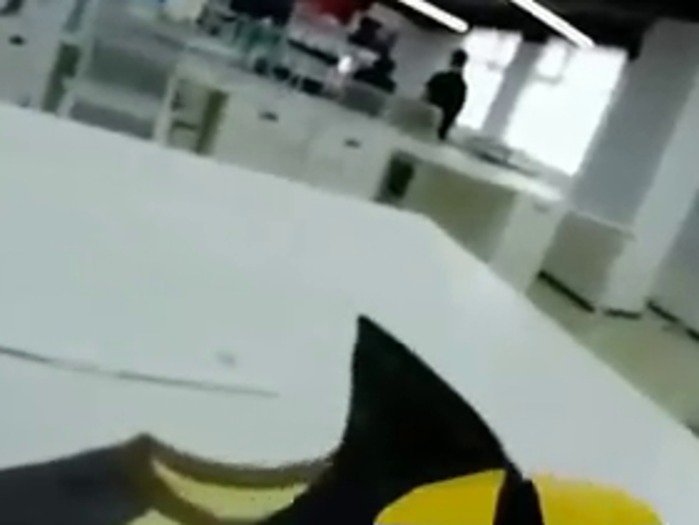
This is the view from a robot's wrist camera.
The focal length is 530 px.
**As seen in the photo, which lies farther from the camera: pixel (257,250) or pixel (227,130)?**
pixel (227,130)

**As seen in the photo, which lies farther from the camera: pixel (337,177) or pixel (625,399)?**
pixel (337,177)

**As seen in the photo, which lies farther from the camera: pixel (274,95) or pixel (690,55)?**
pixel (690,55)

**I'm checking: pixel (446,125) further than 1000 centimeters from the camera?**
no

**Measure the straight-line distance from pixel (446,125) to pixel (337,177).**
210 centimeters

